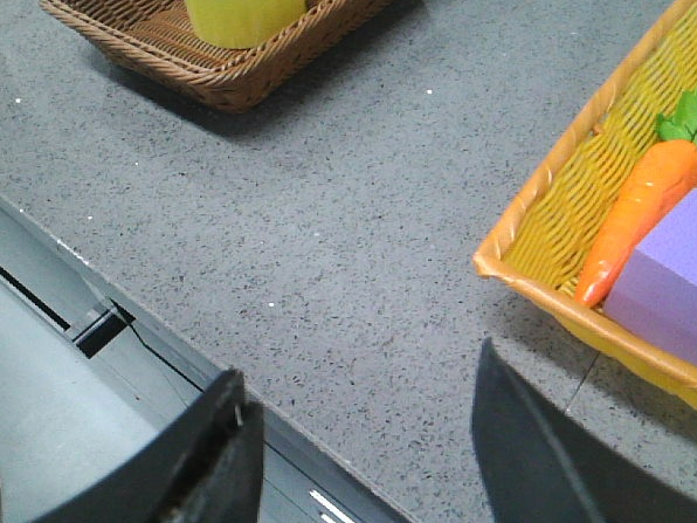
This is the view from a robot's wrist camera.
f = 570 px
Q: i need the depth for the point at <502, 426>
I need it in m. No need to be exact.
A: 0.10m or so.
Q: What is the depth value of the carrot at <636, 217>, in m? No need to be exact.
A: Around 0.34m.
Q: which one closer to camera, the point at <11, 185> or the point at <243, 308>?
A: The point at <243, 308> is the nearer one.
Q: Report the depth value at the point at <338, 87>. I need it in m. No need to be exact.
A: The camera is 0.50m from the point at <338, 87>.
